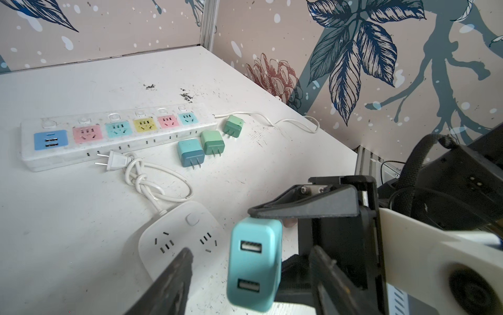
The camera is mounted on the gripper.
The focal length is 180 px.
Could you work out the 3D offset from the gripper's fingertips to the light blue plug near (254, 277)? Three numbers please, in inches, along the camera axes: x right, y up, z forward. (0.1, -0.4, 0.0)
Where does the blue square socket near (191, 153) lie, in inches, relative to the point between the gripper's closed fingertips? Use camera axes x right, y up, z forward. (-4.4, 2.0, 9.5)
